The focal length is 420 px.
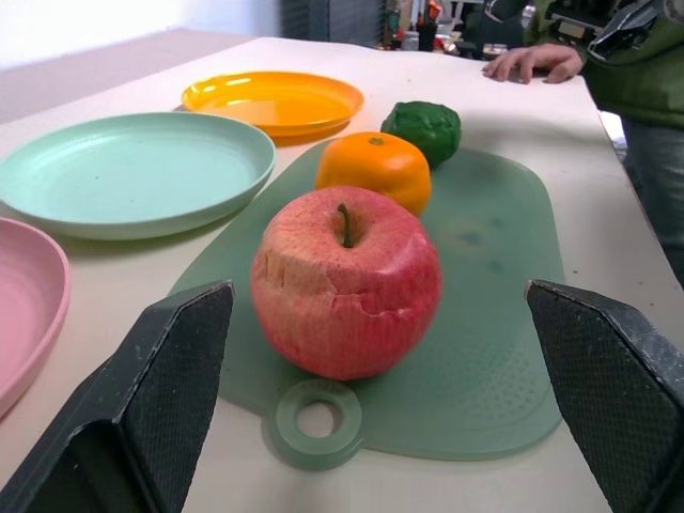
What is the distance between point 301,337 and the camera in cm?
15.0

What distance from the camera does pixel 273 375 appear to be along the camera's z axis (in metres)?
0.185

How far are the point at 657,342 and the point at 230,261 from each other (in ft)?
0.720

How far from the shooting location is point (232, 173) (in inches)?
13.33

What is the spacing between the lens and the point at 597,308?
0.242 feet

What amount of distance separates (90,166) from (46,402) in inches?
9.20

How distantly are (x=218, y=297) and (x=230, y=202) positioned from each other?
201 mm

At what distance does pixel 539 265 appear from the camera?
25.8 centimetres

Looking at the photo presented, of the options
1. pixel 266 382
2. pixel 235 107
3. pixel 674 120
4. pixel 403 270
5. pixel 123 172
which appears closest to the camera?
pixel 403 270

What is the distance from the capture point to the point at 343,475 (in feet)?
0.499

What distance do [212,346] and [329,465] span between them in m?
0.091

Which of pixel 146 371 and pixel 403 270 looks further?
pixel 403 270

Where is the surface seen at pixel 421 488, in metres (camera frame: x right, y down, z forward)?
(0.028, 0.082, 0.150)

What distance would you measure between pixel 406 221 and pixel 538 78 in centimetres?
69.6

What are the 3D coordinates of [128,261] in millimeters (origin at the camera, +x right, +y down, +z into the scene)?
(-129, 1, 252)

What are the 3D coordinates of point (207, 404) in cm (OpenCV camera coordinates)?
(-2.7, 2.9, 8.4)

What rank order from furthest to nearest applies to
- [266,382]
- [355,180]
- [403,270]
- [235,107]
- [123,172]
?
[235,107] → [123,172] → [355,180] → [266,382] → [403,270]

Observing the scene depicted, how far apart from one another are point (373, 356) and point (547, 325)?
0.247ft

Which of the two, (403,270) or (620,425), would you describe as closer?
(620,425)

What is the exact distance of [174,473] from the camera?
68 mm

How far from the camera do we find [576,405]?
80 millimetres

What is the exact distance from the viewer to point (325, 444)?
0.522 feet
